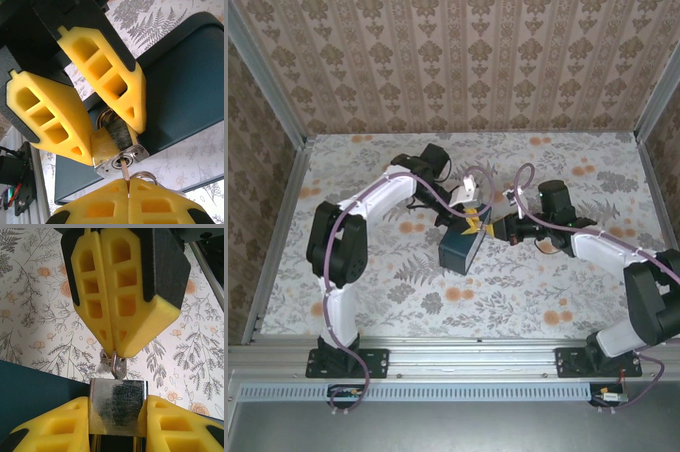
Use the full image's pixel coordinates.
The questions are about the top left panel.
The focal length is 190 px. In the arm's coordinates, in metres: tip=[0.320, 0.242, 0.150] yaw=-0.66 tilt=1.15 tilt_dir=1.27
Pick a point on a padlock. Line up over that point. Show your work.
Padlock: pixel (114, 147)
Spot straight below the gripper: (213, 212)
Offset right in the picture: about -0.003 m
Offset up in the picture: about 0.020 m
Picture right, in the arm's axes = (cos(yaw), sin(yaw)) = (cos(-0.66), sin(-0.66)) = (0.790, -0.613)
Picture up, in the arm's axes = (-sin(yaw), cos(yaw)) = (0.613, 0.790)
Move = offset right * picture right + offset up * picture up = -0.003 * (0.790, -0.613) + 0.020 * (0.613, 0.790) = (0.010, 0.018) m
New position = tip + move = (0.320, 0.242) + (0.010, 0.018) = (0.330, 0.260) m
Length of the move = sqrt(0.010^2 + 0.018^2) = 0.021 m
Already lined up (within 0.02 m)? 0.021 >= 0.02, so no
